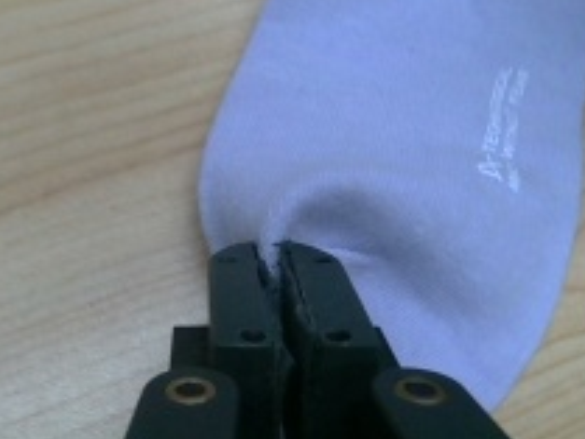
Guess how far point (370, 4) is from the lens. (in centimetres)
I'd say 15.1 cm.

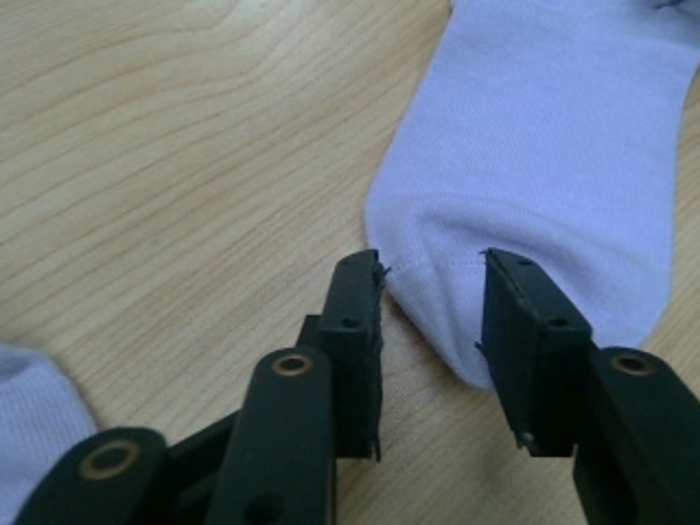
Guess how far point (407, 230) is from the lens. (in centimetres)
I'd say 10.1 cm.

